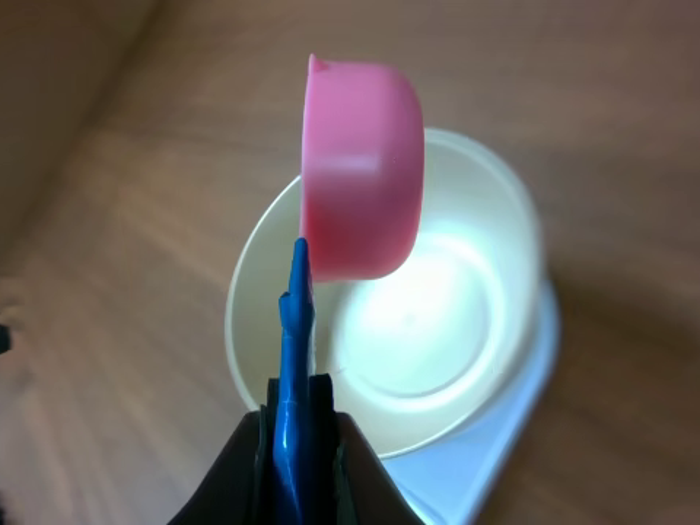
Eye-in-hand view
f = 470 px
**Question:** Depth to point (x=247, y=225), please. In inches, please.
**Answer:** About 17.8 in.

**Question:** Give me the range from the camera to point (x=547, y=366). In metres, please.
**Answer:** Looks like 0.257 m.

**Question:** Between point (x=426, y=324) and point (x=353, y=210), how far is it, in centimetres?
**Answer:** approx 15.8 cm

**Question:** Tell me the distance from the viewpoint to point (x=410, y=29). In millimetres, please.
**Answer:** The depth is 434 mm.

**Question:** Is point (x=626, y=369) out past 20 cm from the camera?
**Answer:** yes

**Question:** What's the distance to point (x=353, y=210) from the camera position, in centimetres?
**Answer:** Maybe 13.0 cm.

